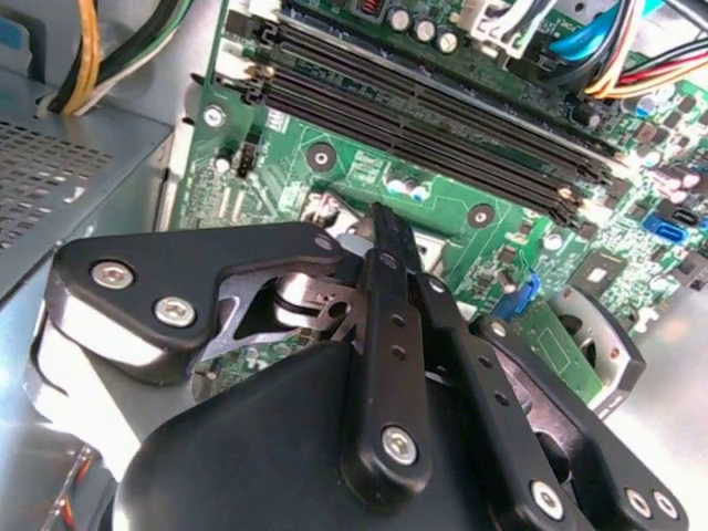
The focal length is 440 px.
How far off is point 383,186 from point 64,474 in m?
0.173

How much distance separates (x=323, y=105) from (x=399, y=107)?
1.15 inches

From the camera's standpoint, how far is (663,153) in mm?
183

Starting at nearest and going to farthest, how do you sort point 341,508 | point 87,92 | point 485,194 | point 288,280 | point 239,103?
1. point 341,508
2. point 288,280
3. point 87,92
4. point 239,103
5. point 485,194

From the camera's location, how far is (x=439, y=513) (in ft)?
0.217

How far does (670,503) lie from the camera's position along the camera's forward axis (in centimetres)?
8.7

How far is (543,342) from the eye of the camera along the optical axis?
0.189m

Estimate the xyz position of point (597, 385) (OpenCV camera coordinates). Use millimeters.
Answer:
(89, 45, 158)

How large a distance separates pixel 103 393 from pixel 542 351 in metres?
0.171

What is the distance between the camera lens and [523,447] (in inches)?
3.04

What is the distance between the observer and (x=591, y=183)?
0.175 meters

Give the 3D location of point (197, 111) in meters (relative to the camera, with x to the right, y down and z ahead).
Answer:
(-0.061, -0.059, 0.172)

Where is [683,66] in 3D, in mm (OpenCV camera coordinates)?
(96, -57, 126)

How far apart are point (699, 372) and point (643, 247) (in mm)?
96

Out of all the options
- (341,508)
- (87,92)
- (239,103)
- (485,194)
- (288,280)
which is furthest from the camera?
(485,194)

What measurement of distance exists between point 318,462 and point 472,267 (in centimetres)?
16.1

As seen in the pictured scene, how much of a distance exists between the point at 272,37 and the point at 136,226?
87 mm

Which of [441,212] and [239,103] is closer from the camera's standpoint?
[239,103]

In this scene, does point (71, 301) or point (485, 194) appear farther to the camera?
point (485, 194)

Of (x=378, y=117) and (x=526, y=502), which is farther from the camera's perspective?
(x=378, y=117)

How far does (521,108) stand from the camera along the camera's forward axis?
0.557 ft

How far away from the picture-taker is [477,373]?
92 millimetres

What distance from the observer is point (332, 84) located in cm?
16.0
